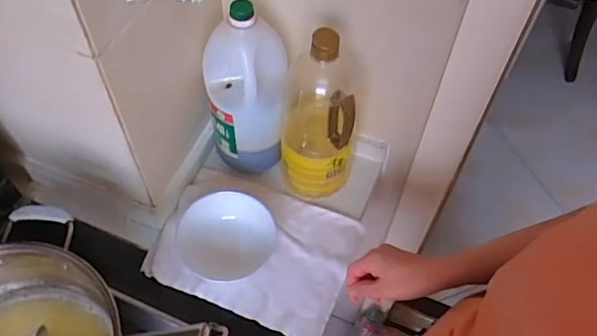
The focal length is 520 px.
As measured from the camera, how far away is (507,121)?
2035 millimetres

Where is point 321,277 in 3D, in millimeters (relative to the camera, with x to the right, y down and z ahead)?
(34, 157, 749)

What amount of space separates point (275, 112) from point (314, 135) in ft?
0.294

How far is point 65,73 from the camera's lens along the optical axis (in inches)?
24.01

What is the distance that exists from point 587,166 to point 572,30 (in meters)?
0.595

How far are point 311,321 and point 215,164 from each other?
0.970 feet

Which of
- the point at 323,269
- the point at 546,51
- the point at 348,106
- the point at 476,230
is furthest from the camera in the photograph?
the point at 546,51

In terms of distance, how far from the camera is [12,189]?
770 millimetres

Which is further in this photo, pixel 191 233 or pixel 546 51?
pixel 546 51

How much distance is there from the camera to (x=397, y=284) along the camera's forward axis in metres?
0.606

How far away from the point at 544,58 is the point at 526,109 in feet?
0.710

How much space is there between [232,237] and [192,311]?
0.114 metres

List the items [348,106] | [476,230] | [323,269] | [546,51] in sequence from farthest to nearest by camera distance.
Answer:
[546,51], [476,230], [323,269], [348,106]

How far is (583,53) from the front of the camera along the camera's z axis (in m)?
2.252

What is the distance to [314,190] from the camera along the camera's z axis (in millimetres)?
796

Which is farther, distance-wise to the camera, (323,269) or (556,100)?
(556,100)

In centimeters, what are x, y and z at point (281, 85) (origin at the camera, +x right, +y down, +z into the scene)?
(-2.4, -11.5, 72.9)

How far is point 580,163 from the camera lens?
1.949 m

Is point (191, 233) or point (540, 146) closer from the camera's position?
point (191, 233)

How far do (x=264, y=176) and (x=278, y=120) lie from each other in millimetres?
120

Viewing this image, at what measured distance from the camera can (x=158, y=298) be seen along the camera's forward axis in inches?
28.35

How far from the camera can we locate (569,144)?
6.510 feet

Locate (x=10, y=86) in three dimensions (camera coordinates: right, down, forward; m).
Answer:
(-0.353, -0.100, 0.641)
